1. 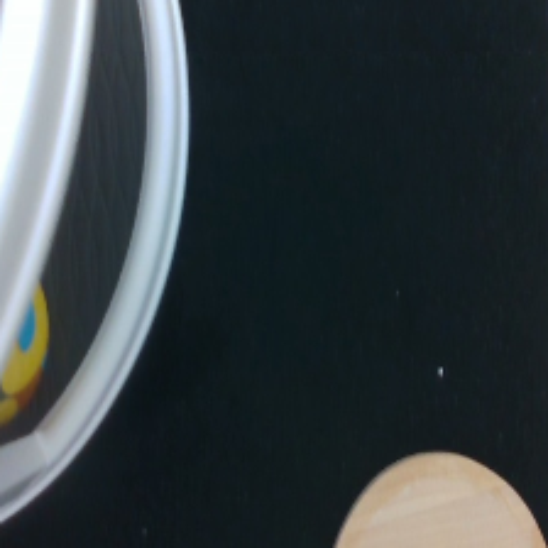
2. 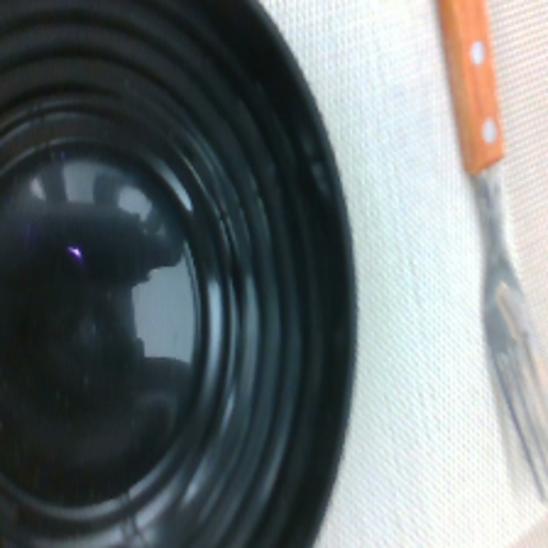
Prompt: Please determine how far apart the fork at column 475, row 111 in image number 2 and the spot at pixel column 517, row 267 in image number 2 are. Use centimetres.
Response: Approximately 4.8 cm.

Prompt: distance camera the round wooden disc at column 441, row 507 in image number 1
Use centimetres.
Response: Approximately 32.1 cm.

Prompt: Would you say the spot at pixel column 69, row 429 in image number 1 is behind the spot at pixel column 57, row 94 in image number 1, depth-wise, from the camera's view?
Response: Yes.

